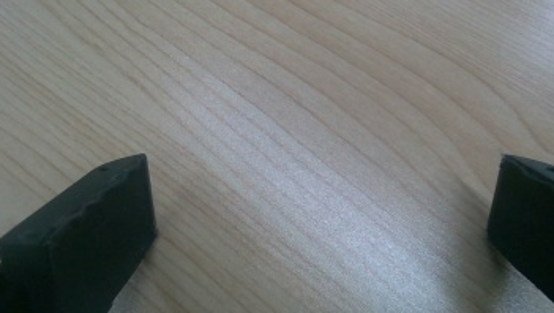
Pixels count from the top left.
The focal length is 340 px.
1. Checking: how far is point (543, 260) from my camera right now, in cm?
6.8
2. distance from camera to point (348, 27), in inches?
5.0
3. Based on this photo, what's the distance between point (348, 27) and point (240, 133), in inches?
2.3
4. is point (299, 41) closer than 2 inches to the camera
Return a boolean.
False
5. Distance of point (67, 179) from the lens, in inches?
4.2
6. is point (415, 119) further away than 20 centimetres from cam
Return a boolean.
False
